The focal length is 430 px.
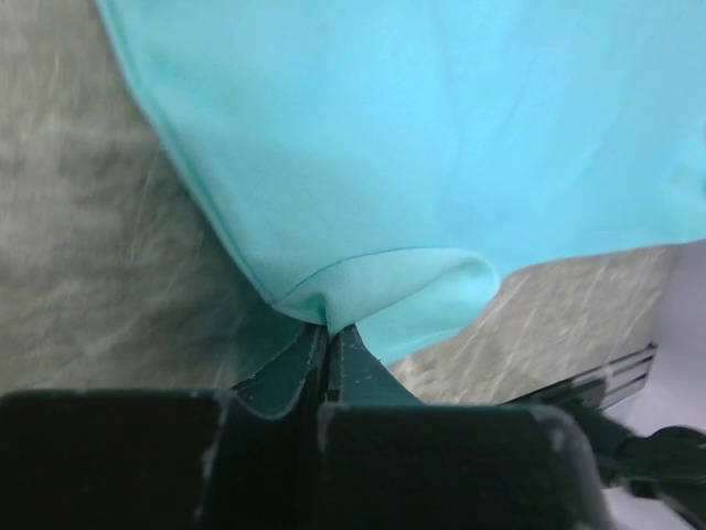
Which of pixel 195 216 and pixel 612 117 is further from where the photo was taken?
pixel 612 117

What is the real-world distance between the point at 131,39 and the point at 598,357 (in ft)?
1.733

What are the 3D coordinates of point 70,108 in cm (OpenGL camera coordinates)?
(-8.2, 4.6, -12.4)

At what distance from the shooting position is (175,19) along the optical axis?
134 mm

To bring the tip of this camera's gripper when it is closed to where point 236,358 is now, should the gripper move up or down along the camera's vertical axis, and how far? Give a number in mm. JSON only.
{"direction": "down", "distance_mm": 22}

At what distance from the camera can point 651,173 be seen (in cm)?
35.2

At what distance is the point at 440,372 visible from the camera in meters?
0.293

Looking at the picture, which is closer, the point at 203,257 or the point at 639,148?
the point at 203,257

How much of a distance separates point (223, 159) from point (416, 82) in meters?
0.097

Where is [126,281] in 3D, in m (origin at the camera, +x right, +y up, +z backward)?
(-0.079, -0.005, -0.151)

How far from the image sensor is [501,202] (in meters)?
0.261

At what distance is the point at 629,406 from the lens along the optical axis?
2.083 ft

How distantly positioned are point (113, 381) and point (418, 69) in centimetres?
18.1

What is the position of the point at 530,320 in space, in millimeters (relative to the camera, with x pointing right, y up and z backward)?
(147, -44, -354)

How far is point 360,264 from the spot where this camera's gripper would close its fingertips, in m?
0.044

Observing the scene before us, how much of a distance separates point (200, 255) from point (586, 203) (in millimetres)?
282

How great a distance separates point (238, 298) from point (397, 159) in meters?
0.097

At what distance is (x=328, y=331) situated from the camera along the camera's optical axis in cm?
12.1

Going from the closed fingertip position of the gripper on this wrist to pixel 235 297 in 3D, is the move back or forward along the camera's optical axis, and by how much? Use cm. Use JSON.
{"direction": "forward", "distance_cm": 3.1}

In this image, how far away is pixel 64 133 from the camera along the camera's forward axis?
0.409 feet

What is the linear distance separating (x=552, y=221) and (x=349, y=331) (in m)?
0.237

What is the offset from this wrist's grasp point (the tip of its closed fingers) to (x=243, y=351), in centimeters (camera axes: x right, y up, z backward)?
(-4.2, -1.9, -4.1)

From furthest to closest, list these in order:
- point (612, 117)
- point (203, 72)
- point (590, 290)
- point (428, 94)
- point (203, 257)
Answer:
1. point (590, 290)
2. point (612, 117)
3. point (428, 94)
4. point (203, 257)
5. point (203, 72)

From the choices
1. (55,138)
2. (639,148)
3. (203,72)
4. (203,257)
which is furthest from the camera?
(639,148)

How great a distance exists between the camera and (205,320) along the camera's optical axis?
6.88 inches

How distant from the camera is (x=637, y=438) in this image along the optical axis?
0.381 m

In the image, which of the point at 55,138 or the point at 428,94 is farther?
the point at 428,94
